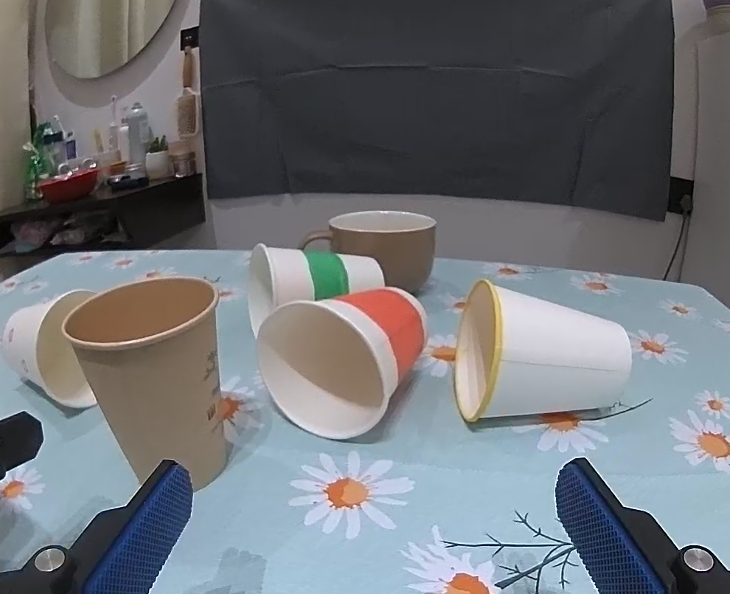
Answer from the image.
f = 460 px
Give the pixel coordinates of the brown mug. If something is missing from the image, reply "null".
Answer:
x=385, y=248
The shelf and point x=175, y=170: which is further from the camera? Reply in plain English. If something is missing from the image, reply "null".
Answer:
Point x=175, y=170 is deeper.
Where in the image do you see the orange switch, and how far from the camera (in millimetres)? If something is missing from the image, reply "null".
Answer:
null
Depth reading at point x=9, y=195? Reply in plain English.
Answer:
Its depth is about 1053 mm.
